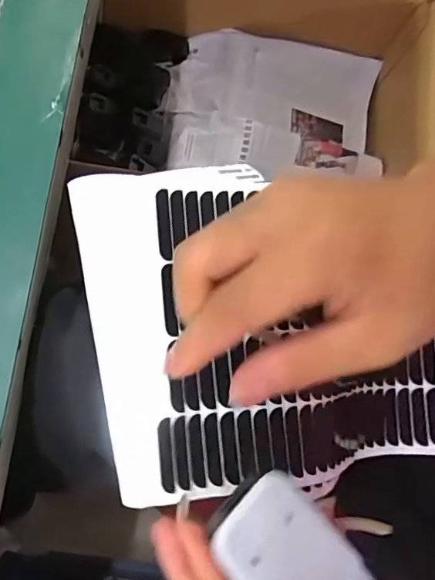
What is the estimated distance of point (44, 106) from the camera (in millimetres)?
271

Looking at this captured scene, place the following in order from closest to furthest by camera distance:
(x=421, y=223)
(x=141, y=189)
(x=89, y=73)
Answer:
(x=421, y=223)
(x=141, y=189)
(x=89, y=73)

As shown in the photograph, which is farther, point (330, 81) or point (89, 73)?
point (330, 81)

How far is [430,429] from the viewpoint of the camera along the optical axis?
34.8 centimetres

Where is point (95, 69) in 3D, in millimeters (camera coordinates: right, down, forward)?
(-213, -357, 759)

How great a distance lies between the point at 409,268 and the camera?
187 millimetres

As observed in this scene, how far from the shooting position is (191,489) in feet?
0.781

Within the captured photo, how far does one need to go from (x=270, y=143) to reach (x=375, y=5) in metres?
0.239

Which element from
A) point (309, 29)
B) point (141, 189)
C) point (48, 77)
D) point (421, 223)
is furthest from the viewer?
point (309, 29)

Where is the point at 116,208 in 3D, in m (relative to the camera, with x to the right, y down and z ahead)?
(-0.057, -0.042, 0.242)

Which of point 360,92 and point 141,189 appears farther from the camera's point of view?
point 360,92

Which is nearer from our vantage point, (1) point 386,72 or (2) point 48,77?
(2) point 48,77

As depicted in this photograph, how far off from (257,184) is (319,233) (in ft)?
0.541

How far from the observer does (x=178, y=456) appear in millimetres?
239

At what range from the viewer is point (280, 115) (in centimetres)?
88.0

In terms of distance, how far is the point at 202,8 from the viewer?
809 millimetres

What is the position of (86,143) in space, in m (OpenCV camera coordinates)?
(-0.233, -0.245, 0.772)

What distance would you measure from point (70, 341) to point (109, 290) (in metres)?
0.041

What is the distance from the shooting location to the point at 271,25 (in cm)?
84.7

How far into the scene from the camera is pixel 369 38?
0.864 m

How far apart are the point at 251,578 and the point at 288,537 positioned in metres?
0.022

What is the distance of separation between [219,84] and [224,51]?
0.071m
